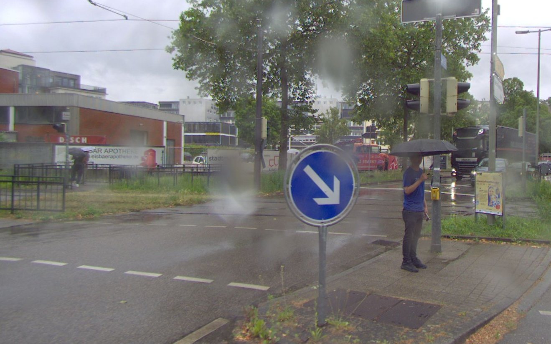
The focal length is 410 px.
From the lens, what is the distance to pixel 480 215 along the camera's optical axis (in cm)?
868

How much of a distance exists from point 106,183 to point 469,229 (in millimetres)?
15190

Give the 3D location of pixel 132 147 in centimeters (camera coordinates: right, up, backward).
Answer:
(-841, 142, -2564)

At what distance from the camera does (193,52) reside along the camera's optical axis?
23566 millimetres

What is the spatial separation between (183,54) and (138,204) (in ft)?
35.1

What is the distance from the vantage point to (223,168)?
79.1 feet

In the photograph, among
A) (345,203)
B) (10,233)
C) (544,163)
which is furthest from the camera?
(544,163)

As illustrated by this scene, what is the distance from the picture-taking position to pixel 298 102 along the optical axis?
23.0 m

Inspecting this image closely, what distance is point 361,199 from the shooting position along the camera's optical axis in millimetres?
3517

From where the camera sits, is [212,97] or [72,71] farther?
[212,97]

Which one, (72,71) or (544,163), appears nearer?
(72,71)

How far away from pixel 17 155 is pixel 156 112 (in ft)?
49.8

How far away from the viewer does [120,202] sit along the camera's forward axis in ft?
43.2

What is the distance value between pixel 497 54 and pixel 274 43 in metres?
6.36

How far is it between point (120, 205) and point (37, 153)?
536 inches

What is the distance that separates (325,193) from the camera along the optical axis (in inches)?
140

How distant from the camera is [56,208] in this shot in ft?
37.0

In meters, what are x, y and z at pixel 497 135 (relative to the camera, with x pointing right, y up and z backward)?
(4.69, 0.73, -8.19)

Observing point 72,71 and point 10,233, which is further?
point 72,71

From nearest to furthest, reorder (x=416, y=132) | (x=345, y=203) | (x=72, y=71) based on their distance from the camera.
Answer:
(x=345, y=203) → (x=72, y=71) → (x=416, y=132)

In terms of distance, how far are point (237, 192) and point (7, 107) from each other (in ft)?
101

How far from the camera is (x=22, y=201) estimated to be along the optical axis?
13.3m

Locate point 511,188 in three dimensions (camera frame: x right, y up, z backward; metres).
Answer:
(9.92, -0.71, -16.38)
